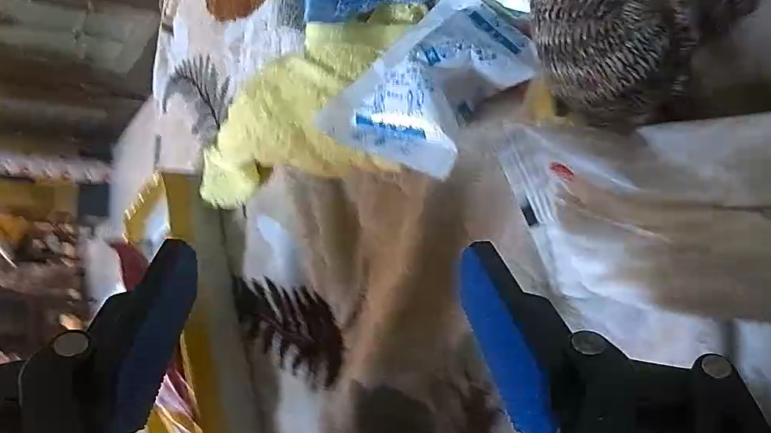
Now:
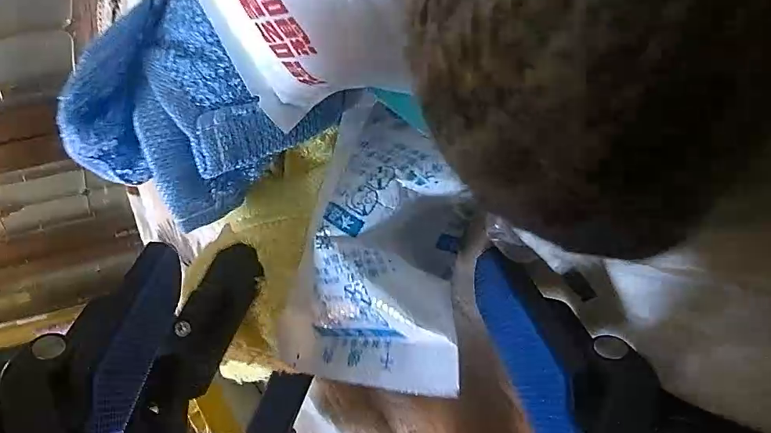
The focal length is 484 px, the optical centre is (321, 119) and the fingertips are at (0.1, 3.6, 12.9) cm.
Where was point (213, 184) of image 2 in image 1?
out of view
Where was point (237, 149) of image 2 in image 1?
out of view
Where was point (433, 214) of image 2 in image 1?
[469, 83]
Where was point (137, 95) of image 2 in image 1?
out of view
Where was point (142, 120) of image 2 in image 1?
out of view
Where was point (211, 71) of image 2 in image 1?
out of view
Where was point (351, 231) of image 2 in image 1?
[431, 61]
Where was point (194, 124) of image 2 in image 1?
out of view
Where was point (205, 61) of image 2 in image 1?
out of view
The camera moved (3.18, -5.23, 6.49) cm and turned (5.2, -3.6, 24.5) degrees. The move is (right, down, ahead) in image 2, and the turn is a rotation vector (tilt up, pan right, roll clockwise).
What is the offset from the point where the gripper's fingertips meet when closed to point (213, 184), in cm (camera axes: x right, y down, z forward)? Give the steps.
In image 1: out of view, so can't triangulate
Depth by eye ≈ 12.9 cm
Right of the camera = (x - centre x) × depth / focal length = (213 - 321) × 12.9 / 484 = -2.9 cm
Down from the camera = (y - centre y) × depth / focal length = (184 - 119) × 12.9 / 484 = 1.7 cm
From the fingertips = (right, down, depth) - fingertips = (-2.9, 1.7, 12.9) - (0.1, 3.6, 12.9) = (-3.0, -1.9, 0.0) cm
Between the fingers? no
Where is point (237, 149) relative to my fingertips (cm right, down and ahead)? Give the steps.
In image 1: out of view, so can't triangulate
Depth by eye ≈ 12.6 cm
Right of the camera = (x - centre x) × depth / focal length = (237 - 321) × 12.6 / 484 = -2.2 cm
Down from the camera = (y - centre y) × depth / focal length = (149 - 119) × 12.6 / 484 = 0.8 cm
From the fingertips = (right, down, depth) - fingertips = (-2.2, 0.8, 12.6) - (0.1, 3.6, 12.9) = (-2.3, -2.8, -0.3) cm
Between the fingers? no
